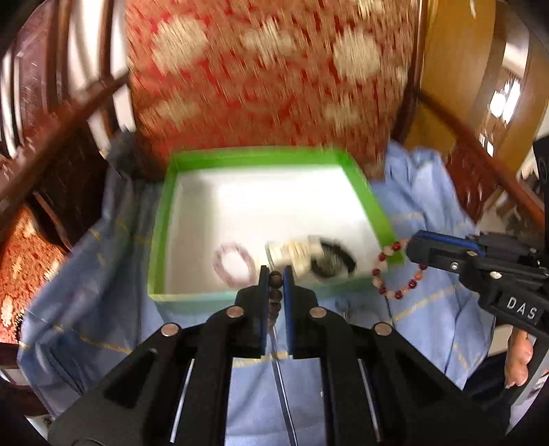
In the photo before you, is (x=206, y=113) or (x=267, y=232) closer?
(x=206, y=113)

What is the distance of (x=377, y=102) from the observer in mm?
254

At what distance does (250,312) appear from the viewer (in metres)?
0.085

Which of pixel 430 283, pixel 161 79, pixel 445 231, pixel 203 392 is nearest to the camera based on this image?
pixel 203 392

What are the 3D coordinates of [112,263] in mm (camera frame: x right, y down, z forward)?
(-188, 53, 189)

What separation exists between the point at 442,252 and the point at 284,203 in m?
0.258

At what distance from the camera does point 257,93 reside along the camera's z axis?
0.761 feet

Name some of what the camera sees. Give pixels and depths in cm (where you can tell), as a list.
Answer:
- green box (161, 220): 21.6 cm
- white watch (295, 252): 22.1 cm
- pink bracelet (233, 262)
- blue cloth (429, 309): 23.7 cm

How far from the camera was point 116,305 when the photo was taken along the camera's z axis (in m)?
0.200

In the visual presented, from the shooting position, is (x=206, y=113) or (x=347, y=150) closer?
(x=206, y=113)

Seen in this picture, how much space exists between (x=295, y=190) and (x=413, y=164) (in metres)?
0.311

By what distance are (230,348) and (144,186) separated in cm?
35.5

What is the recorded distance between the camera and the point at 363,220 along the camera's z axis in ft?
1.003

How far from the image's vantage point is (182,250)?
26.8 centimetres

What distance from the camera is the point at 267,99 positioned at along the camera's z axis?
0.787 ft

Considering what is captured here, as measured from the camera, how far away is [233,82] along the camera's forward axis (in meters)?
0.216

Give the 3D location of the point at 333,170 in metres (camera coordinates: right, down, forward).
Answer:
(0.104, -0.083, 0.353)

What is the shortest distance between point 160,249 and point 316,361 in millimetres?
216
